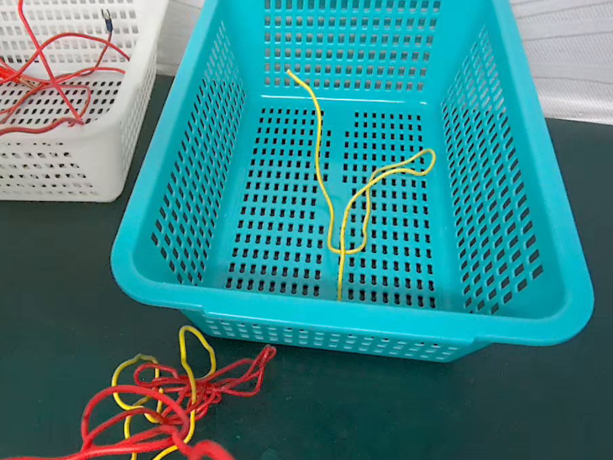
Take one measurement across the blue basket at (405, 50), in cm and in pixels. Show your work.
Actual size ~ 25.9 cm
Edges: (148, 151), (560, 175)
Size in pixels = sqrt((560 - 148)**2 + (175 - 151)**2) = 413 px
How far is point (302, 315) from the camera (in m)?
0.238
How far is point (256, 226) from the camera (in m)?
0.404
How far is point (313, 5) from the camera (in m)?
0.436
